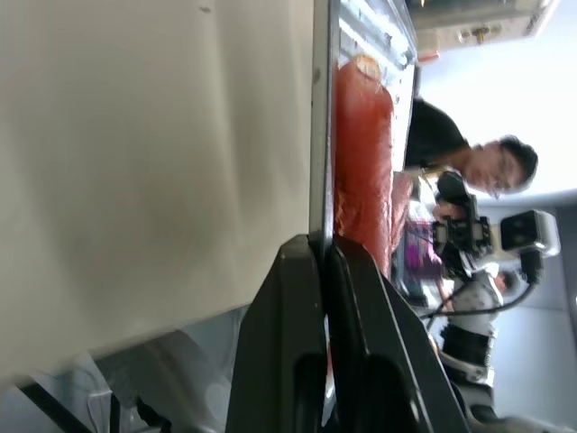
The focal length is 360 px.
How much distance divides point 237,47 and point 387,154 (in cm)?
8.9

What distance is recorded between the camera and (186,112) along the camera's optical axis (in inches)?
5.04

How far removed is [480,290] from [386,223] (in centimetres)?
35.9

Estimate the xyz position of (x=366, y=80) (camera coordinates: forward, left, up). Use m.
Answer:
(0.102, -0.023, 0.039)

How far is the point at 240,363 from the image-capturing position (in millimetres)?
62

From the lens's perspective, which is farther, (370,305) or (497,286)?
(497,286)

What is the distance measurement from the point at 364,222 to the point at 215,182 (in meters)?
0.062

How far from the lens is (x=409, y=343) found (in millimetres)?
62

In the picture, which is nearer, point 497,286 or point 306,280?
point 306,280

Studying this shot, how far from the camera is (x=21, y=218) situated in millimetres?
82

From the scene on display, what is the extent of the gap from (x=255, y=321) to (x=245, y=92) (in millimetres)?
121

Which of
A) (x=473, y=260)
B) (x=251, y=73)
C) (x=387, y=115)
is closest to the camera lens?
(x=387, y=115)

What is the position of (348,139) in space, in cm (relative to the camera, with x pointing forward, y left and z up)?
(10.2, -1.7, 2.3)

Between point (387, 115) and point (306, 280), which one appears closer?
point (306, 280)

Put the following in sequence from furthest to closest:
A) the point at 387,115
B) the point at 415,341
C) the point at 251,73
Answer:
the point at 251,73
the point at 387,115
the point at 415,341

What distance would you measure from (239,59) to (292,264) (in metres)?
0.117

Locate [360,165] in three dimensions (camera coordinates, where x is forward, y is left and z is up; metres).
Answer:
(0.104, -0.021, 0.015)

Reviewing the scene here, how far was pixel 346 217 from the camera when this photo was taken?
4.27 inches

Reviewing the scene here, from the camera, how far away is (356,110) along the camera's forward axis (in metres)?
0.101

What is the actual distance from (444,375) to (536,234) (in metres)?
0.359

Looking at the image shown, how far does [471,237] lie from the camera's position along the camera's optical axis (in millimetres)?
385

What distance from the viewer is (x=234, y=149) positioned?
0.153 m

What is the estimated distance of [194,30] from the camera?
0.131m
